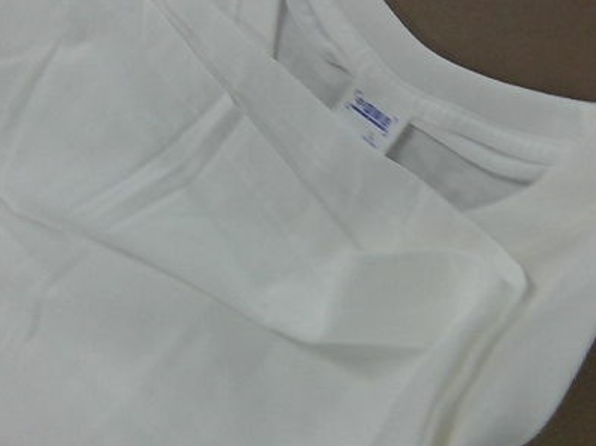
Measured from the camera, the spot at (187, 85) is 0.337 m away.
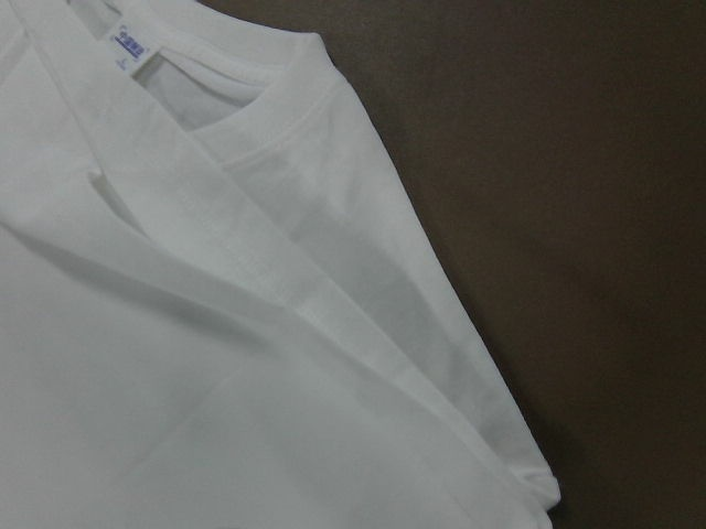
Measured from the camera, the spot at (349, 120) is 0.221 m away.
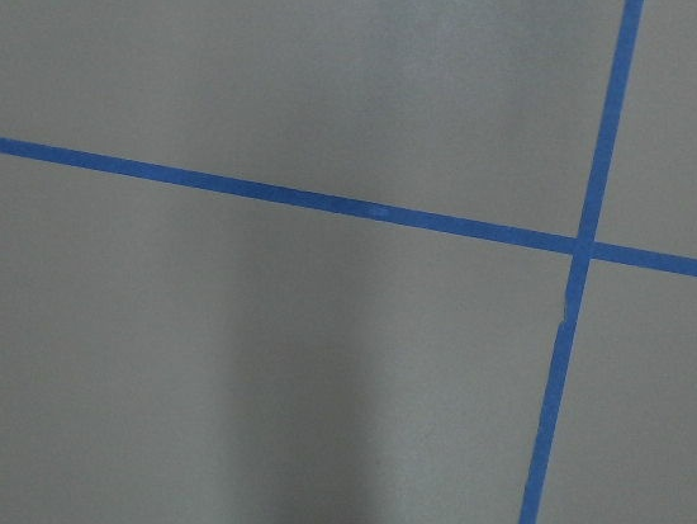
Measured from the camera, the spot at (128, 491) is 0.380 m away.
